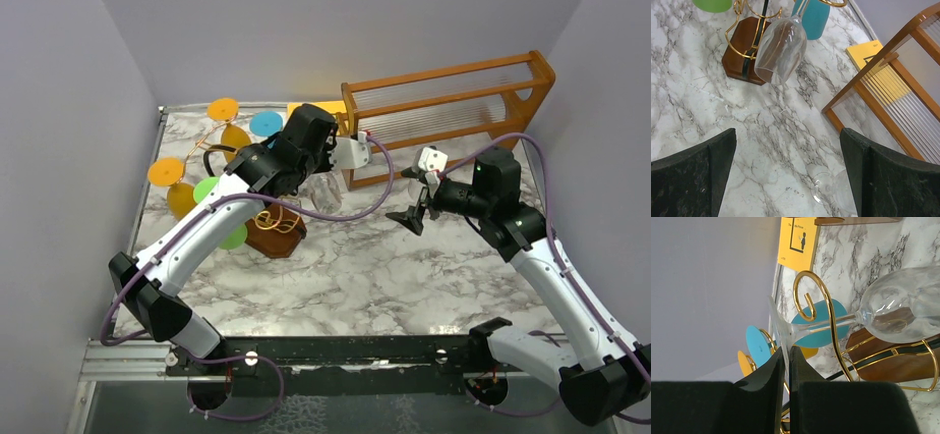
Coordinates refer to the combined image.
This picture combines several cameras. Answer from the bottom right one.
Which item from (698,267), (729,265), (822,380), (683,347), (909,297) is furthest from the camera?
(683,347)

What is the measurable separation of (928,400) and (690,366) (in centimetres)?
70.0

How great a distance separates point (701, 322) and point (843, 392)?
61.7 centimetres

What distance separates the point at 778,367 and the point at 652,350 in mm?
582

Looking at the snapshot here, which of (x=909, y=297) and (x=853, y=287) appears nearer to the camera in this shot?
(x=909, y=297)

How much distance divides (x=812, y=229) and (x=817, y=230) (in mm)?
15

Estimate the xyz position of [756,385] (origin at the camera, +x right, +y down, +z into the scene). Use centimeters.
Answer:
(-1.6, 2.3, 6.9)

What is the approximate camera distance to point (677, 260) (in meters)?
0.430

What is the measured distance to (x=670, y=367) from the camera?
0.575 metres

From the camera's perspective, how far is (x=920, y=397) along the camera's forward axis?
366mm

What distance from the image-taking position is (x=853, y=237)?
0.386 metres

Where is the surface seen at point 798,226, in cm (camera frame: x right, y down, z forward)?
(0.2, -27.5, 47.8)

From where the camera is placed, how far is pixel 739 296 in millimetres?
599

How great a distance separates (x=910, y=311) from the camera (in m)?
0.141

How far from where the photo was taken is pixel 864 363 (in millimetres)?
408

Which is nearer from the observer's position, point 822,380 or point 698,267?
point 822,380

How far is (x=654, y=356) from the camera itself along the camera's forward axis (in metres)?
0.520
